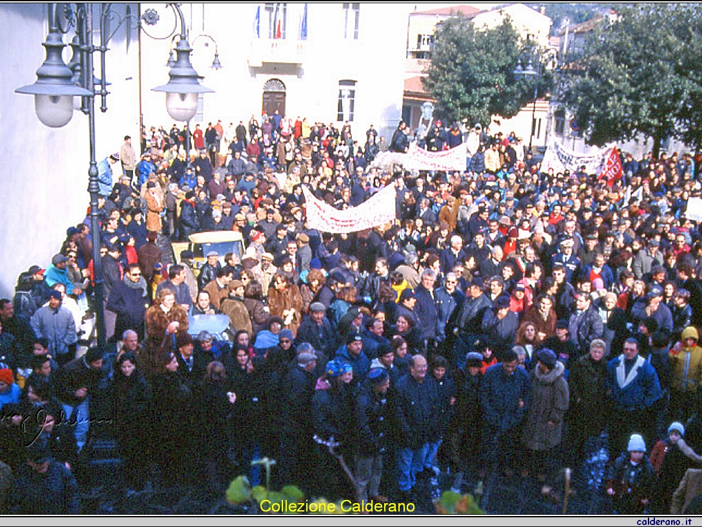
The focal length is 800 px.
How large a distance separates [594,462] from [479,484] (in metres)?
1.06

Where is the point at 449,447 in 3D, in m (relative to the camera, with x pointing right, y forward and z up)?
(0.89, 7.23, -1.66)

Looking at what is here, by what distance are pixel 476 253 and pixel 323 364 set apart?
4.07 meters

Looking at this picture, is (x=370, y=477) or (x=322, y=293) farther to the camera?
(x=322, y=293)

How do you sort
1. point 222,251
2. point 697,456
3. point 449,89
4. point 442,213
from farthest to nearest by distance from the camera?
point 449,89 > point 442,213 > point 222,251 > point 697,456

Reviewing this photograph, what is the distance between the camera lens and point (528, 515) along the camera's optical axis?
651cm

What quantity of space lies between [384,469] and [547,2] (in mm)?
21217

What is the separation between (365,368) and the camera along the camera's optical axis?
704cm

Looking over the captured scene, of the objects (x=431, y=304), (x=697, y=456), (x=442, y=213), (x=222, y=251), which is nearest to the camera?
(x=697, y=456)

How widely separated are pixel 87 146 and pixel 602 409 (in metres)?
10.3

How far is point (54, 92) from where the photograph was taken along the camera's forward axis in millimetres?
6065

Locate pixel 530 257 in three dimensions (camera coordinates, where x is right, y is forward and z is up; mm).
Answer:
(2243, 10054, 81)

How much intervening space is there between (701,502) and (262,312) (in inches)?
172

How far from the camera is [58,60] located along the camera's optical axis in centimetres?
626

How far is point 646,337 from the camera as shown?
7.96m

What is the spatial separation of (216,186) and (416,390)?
9182mm

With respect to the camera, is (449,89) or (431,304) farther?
(449,89)

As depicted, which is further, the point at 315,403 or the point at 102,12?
the point at 102,12

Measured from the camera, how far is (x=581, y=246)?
435 inches

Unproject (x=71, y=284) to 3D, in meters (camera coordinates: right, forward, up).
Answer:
(-3.14, 8.95, -0.24)

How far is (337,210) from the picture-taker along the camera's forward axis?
11405 millimetres

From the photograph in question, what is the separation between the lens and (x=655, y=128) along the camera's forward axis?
972 inches

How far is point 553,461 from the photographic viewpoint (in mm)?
7136
